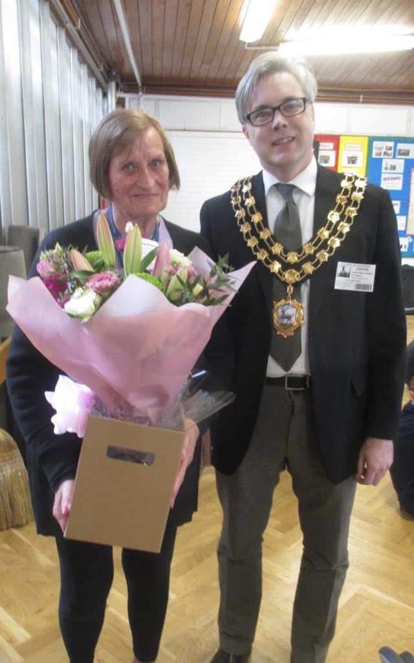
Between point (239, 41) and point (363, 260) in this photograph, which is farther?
point (239, 41)

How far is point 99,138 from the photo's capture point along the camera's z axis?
1102mm

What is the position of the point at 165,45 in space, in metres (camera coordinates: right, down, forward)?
(-0.46, -3.14, 5.29)

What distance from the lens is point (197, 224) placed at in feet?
24.3

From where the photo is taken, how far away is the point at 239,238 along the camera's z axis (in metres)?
1.31

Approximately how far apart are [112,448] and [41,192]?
11.3ft

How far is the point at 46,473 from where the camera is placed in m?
1.04

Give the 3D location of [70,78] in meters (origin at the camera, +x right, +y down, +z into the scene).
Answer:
(-1.35, -2.50, 4.77)

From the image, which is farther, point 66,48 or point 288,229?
point 66,48

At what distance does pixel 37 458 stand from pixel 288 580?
4.50 ft

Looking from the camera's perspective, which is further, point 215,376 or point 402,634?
point 402,634

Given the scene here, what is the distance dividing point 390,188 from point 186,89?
3.43 metres

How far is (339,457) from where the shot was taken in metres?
1.27

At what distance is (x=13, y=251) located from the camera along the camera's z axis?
92.8 inches

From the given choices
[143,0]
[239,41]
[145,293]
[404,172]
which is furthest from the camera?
[404,172]

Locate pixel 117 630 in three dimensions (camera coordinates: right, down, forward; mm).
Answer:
(-316, 1053, 1693)

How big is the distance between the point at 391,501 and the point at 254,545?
1.51 m

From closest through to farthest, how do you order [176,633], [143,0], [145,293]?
[145,293] < [176,633] < [143,0]

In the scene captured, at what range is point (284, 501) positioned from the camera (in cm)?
255

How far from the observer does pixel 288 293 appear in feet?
4.10

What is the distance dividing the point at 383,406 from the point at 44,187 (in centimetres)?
343

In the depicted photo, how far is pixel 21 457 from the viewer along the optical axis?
2404mm

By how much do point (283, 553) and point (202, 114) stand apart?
252 inches
